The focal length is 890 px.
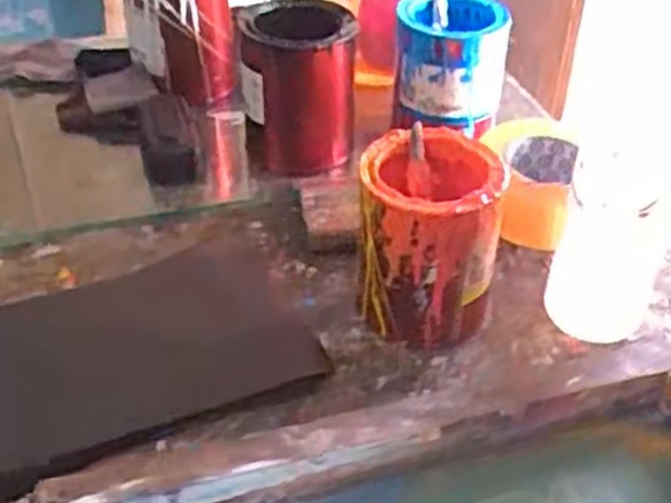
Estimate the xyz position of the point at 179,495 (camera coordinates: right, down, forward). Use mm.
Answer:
(-92, 146, 551)

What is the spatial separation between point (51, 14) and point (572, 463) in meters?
1.204

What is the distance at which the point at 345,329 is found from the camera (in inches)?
28.17

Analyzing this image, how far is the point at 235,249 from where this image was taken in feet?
2.627

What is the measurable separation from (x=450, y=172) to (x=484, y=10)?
10.95 inches

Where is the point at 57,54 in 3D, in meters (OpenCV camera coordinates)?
(-0.291, -0.209, 0.976)

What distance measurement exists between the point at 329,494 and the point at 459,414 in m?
0.100

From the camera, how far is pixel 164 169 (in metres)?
0.918

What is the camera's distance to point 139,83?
36.91 inches

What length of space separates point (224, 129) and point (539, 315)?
398mm

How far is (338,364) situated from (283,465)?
0.440ft

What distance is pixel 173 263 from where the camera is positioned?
795 millimetres

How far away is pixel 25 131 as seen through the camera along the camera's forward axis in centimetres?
94.5

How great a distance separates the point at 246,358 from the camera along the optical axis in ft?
2.349

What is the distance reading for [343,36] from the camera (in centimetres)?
80.4

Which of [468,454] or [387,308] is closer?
[468,454]

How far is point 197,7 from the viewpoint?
897 mm

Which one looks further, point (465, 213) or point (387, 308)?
point (387, 308)

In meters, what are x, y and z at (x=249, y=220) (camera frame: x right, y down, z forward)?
(-0.076, -0.028, 0.823)

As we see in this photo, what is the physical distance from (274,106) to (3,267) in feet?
0.910
